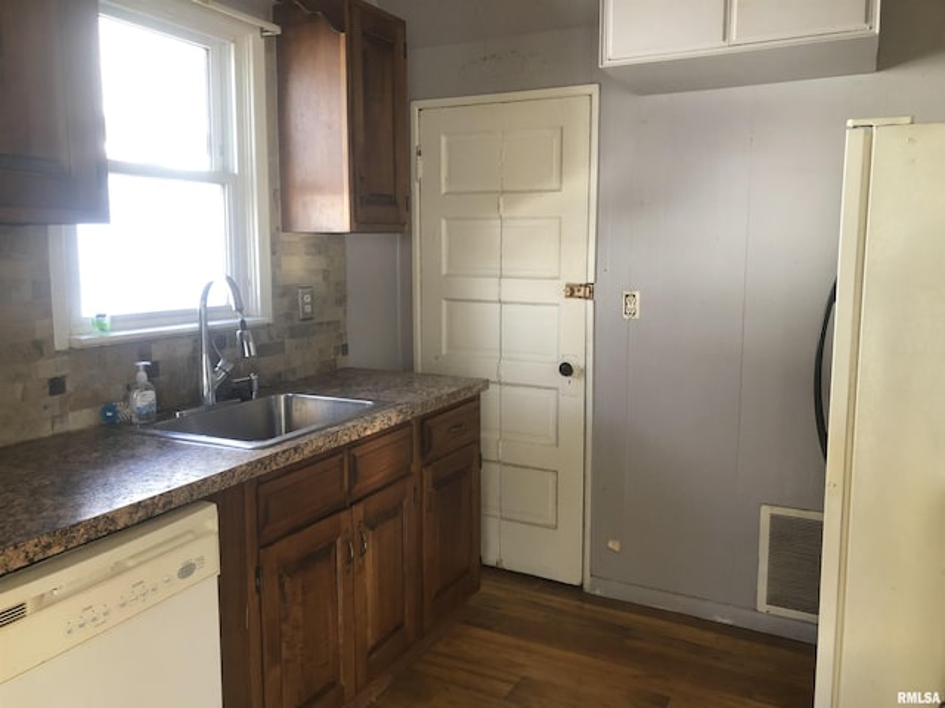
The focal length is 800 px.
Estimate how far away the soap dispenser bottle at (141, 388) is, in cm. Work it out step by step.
Endpoints: (141, 360), (144, 423)
Physical span ≈ 18.2 cm
Apparent span = √((144 − 141)² + (423 − 360)²) = 63 px
Depth = focal length × physical span ÷ apparent span = 800 × 18.2 ÷ 63 = 231.1 cm
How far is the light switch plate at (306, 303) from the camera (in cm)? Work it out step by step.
Endpoints: (304, 286), (306, 320)
Physical span ≈ 13.4 cm
Apparent span = √((306 − 304)² + (320 − 286)²) = 34 px
Depth = focal length × physical span ÷ apparent span = 800 × 13.4 ÷ 34 = 315.3 cm
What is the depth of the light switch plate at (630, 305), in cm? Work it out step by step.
Endpoints: (631, 291), (630, 319)
Physical span ≈ 11.3 cm
Apparent span = √((631 − 630)² + (319 − 291)²) = 28 px
Depth = focal length × physical span ÷ apparent span = 800 × 11.3 ÷ 28 = 322.9 cm
